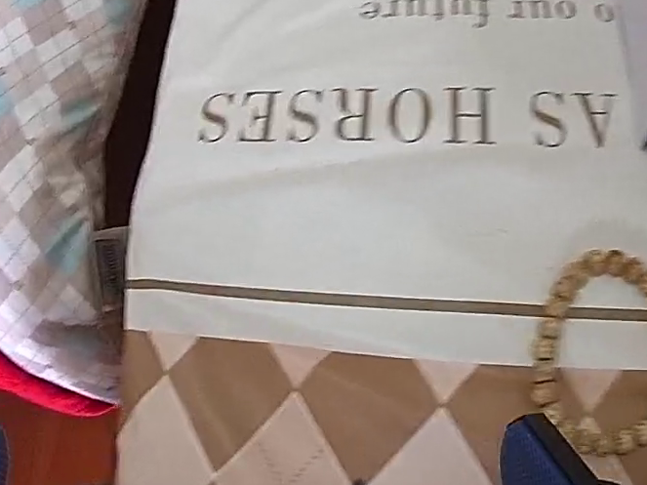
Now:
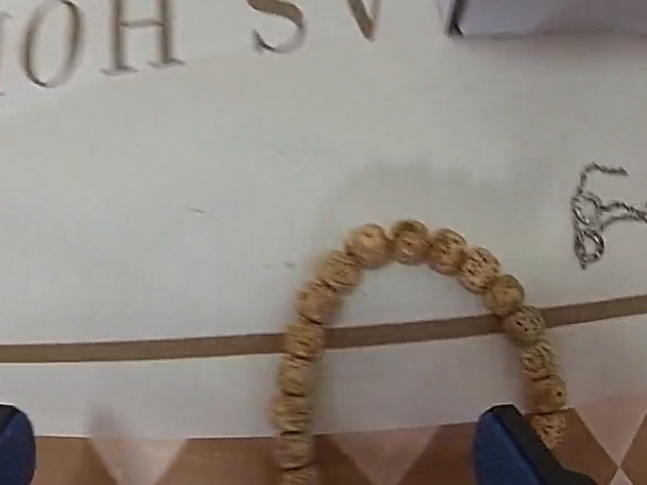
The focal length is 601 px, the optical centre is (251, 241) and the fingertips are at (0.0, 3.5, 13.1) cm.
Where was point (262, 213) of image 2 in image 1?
[537, 236]
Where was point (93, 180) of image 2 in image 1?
[437, 203]
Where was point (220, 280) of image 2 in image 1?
[510, 271]
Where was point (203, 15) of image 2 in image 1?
[507, 117]
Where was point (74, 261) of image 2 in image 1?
[422, 249]
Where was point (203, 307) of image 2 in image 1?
[498, 286]
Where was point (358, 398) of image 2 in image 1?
[578, 348]
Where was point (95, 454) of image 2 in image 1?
[416, 368]
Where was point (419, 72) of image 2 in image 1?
[625, 169]
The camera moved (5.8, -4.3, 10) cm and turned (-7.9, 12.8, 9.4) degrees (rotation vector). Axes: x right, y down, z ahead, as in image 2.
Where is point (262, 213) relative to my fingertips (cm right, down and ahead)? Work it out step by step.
In image 1: (537, 236)
Lens distortion: too large to triangulate
Estimated depth ~ 14.3 cm
Right of the camera = (x - centre x) * depth / focal length = (262 - 251) * 14.3 / 601 = 0.3 cm
Down from the camera = (y - centre y) * depth / focal length = (213 - 241) * 14.3 / 601 = -0.7 cm
From the fingertips = (right, down, depth) - fingertips = (0.3, -0.7, 14.3) - (0.0, 3.5, 13.1) = (0.3, -4.2, 1.2) cm
Between the fingers? no
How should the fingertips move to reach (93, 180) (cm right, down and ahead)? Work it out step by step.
In image 1: (437, 203)
Lens distortion: too large to triangulate
Estimated depth ~ 15.1 cm
Right of the camera = (x - centre x) * depth / focal length = (93 - 251) * 15.1 / 601 = -4.0 cm
Down from the camera = (y - centre y) * depth / focal length = (180 - 241) * 15.1 / 601 = -1.5 cm
From the fingertips = (right, down, depth) - fingertips = (-4.0, -1.5, 15.1) - (0.0, 3.5, 13.1) = (-4.0, -5.0, 2.0) cm
Between the fingers? no
